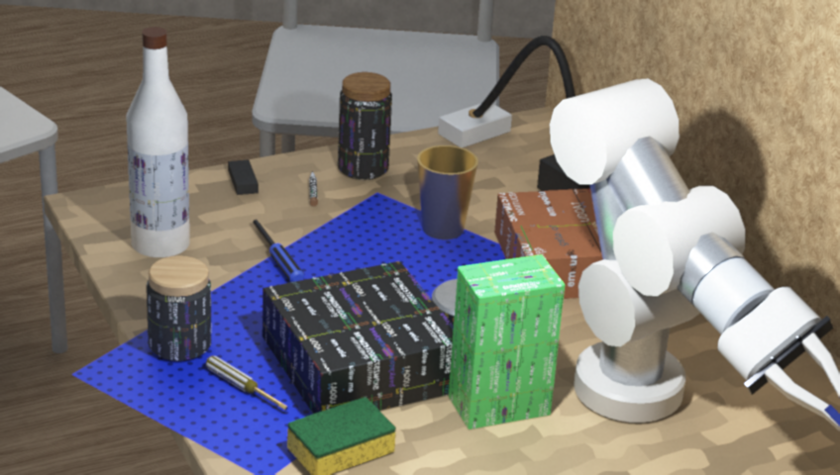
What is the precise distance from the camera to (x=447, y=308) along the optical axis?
2.122 metres

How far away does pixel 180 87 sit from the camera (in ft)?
13.721

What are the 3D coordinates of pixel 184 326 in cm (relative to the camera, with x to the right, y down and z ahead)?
(-27.3, 10.3, 202.7)

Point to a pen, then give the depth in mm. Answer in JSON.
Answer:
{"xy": [313, 190], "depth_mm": 2403}

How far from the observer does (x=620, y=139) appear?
1890 millimetres

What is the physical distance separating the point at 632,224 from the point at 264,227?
0.628m

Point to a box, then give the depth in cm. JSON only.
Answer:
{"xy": [505, 340], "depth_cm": 192.5}

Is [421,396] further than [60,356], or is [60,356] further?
[60,356]

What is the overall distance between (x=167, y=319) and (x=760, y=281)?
0.679 m

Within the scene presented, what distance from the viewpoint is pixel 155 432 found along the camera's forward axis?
119.28 inches

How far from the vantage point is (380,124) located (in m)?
2.413

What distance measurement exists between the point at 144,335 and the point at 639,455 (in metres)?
0.609

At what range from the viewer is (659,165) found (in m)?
1.898

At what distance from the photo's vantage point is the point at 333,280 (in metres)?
2.094

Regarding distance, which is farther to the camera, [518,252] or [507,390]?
[518,252]

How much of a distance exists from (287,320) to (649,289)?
42.3 centimetres

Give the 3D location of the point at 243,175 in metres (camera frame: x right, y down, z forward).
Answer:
(-0.245, -0.086, 2.419)

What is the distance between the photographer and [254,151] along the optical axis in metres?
3.924

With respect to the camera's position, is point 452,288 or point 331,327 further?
point 452,288
